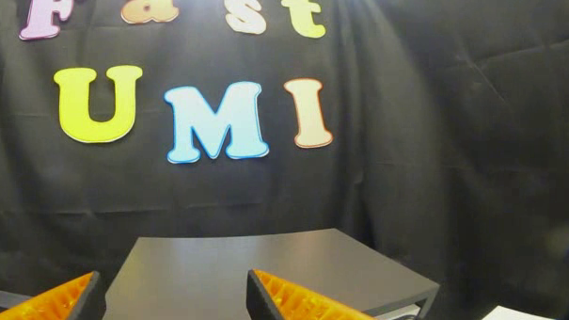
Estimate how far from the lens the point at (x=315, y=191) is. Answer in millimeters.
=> 1127 mm.
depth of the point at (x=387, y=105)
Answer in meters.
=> 1.087 m.
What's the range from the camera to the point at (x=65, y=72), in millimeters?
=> 843 mm.
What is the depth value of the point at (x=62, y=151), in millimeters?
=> 831 mm.
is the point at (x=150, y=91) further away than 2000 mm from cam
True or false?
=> False.
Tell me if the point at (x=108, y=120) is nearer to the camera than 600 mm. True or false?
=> False.
